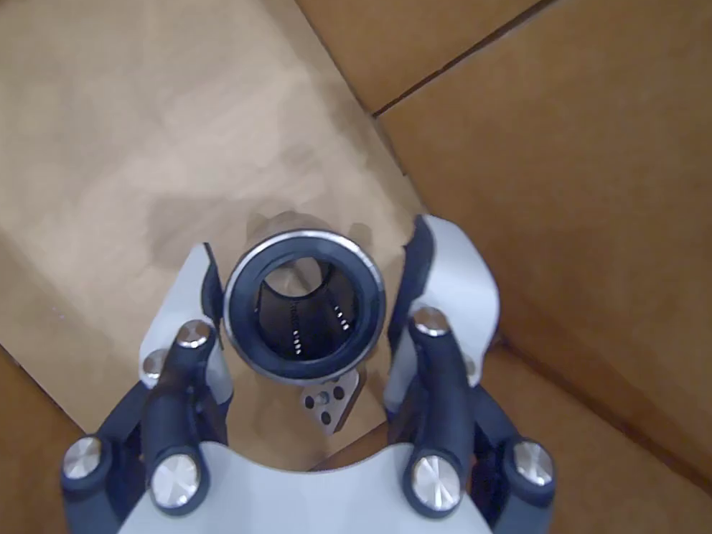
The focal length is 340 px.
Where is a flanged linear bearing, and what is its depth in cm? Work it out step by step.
Pixel: (259, 353)
Endpoints: (223, 314), (385, 300)
Span in the image = √((385 - 223)² + (314 - 300)²) = 163 px
Actual span ≈ 4.9 cm
Distance from the camera = focal length · actual span / span in the image = 340 · 4.9 / 163 = 10.2 cm
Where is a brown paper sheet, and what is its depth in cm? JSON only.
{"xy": [89, 96], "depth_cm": 14.6}
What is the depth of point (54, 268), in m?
0.159
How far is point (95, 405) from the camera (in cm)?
17.5
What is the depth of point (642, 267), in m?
0.073
